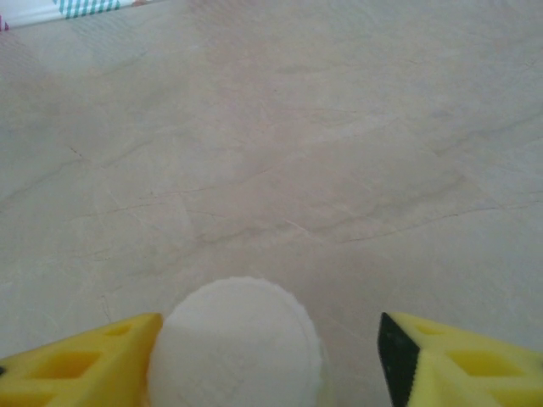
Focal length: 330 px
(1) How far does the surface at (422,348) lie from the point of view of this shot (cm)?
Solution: approximately 6.9 cm
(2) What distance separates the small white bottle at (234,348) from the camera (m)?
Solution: approximately 0.074 m
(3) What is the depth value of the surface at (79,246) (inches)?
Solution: approximately 8.3 in
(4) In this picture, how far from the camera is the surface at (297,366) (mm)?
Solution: approximately 70 mm
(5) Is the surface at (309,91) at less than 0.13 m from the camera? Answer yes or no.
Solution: no
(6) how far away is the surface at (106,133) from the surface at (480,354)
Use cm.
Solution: approximately 28.7 cm
